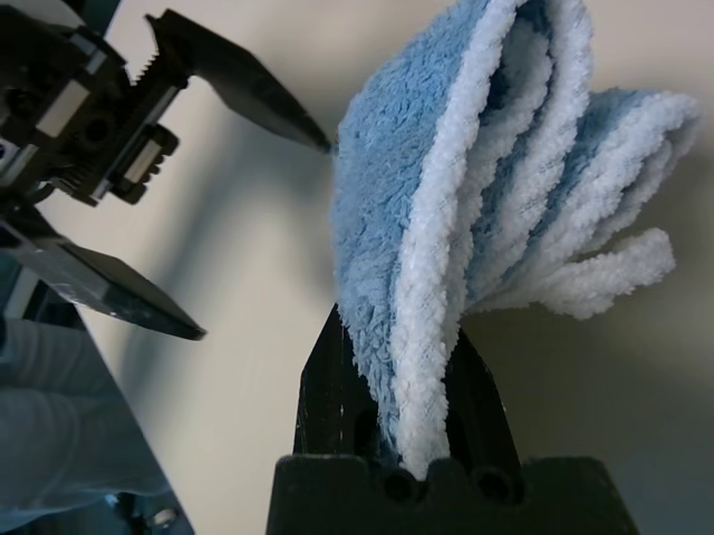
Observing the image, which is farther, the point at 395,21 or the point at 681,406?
the point at 395,21

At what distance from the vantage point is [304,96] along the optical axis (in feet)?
0.883

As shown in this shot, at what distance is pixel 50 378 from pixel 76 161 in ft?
1.876

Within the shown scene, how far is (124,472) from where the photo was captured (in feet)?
2.022

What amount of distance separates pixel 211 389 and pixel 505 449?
0.229 metres

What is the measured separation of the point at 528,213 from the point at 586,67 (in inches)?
1.21

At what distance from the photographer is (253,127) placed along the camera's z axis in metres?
0.297

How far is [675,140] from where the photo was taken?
3.95 inches

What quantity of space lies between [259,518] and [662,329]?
0.658ft

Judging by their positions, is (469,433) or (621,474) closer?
(469,433)

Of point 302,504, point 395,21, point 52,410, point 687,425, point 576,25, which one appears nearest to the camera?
point 302,504

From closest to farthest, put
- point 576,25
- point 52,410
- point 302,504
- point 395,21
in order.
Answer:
point 302,504 < point 576,25 < point 395,21 < point 52,410

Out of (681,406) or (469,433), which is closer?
(469,433)

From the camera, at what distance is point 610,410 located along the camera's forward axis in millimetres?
142

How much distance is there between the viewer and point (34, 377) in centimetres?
58.7

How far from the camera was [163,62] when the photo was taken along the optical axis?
0.168m

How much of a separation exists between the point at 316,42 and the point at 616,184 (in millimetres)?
232

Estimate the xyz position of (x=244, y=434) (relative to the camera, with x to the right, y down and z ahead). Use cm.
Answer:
(-5.9, 9.3, 24.2)

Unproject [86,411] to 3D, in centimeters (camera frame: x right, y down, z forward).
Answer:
(-35.2, 19.2, 57.8)

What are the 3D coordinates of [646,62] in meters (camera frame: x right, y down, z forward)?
(0.105, -0.073, 0.155)

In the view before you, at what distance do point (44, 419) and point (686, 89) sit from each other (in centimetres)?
67.4

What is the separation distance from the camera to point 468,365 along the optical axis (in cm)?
8.8

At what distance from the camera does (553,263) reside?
9.9 centimetres
